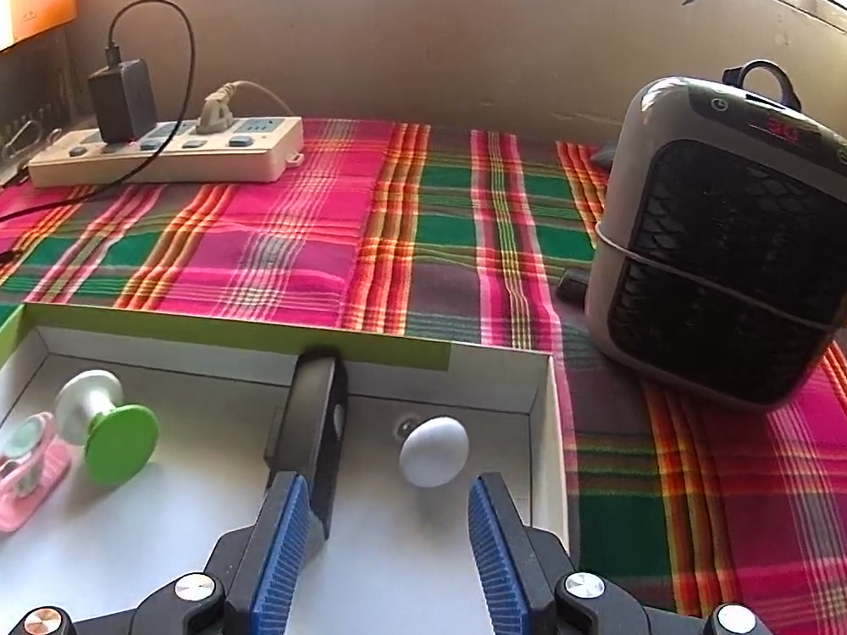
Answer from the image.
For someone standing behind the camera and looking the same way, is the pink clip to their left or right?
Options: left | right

left

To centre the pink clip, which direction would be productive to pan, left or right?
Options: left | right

left

